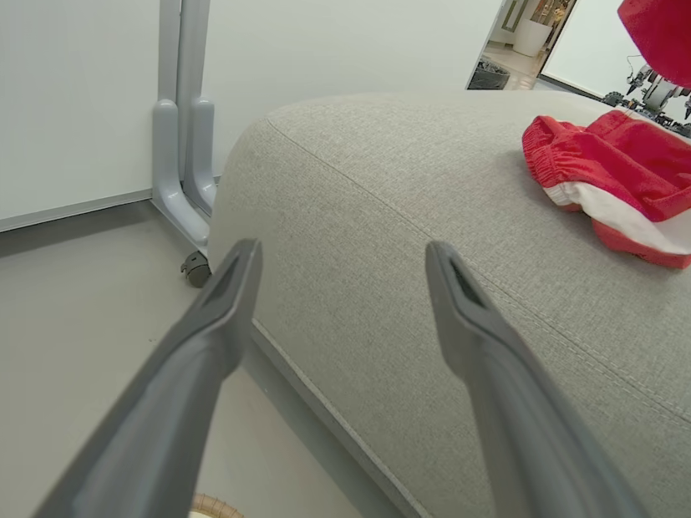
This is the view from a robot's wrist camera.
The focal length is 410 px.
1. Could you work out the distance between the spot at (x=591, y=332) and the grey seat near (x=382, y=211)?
6.9 in
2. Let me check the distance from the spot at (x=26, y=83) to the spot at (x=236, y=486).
21.4 in
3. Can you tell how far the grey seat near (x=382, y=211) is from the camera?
13.9 in
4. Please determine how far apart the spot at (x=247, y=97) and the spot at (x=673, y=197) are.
25.6 in
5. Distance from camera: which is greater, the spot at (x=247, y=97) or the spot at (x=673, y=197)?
the spot at (x=247, y=97)
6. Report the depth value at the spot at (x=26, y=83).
18.5 in
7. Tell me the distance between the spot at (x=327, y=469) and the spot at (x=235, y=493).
4.4 in
